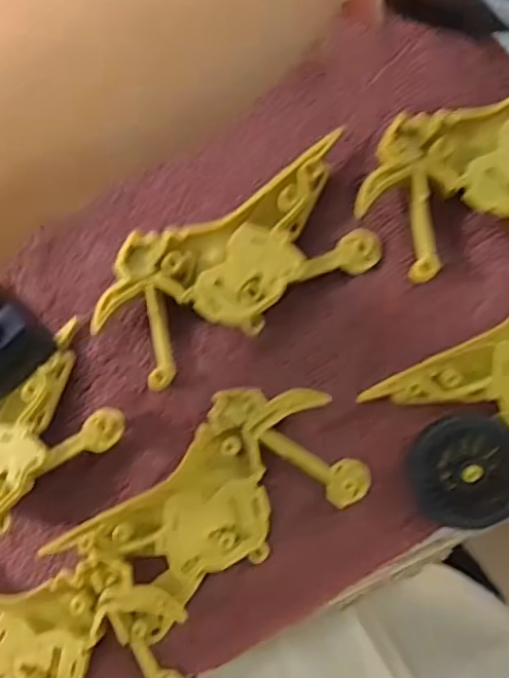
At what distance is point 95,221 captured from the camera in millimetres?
234

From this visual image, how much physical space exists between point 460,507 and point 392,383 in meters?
0.047

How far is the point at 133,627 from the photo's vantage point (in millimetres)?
199

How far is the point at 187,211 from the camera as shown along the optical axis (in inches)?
9.18

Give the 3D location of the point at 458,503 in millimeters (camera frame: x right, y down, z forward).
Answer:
(68, 55, 202)

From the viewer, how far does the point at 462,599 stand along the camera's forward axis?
34.1 centimetres

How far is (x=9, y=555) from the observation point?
8.62 inches

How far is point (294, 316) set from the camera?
0.221 metres

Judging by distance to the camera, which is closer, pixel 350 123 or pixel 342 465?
pixel 342 465

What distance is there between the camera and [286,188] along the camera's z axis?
8.54 inches

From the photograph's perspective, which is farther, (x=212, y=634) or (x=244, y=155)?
(x=244, y=155)

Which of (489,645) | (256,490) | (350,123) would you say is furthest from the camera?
(489,645)

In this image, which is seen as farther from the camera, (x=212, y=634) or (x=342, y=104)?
(x=342, y=104)

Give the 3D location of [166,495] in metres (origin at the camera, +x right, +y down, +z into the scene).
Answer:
(-0.030, 0.054, 0.206)

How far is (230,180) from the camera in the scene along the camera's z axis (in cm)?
23.2

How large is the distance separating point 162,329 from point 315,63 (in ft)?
0.384

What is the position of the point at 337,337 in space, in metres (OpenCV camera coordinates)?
(0.030, -0.001, 0.217)

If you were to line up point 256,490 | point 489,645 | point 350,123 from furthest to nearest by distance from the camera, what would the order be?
point 489,645
point 350,123
point 256,490

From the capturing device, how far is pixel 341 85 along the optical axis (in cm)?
23.2

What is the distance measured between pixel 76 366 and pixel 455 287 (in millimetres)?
139

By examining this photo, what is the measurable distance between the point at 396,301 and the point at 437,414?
0.136 ft

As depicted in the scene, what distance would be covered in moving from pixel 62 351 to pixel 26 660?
10.7cm

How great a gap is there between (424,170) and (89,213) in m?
0.123
